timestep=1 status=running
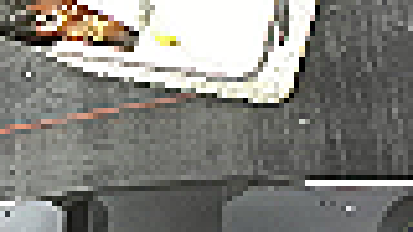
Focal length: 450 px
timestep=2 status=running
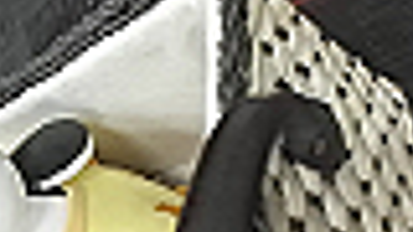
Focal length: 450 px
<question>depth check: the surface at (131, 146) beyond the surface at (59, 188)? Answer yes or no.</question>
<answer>yes</answer>
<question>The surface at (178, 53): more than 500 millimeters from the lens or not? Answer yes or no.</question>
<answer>no</answer>
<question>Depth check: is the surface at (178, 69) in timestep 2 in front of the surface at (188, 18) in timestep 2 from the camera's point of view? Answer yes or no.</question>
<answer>no</answer>
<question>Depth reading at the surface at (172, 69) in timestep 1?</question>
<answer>593 millimeters from the camera.</answer>
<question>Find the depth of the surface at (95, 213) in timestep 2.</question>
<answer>253 millimeters from the camera.</answer>
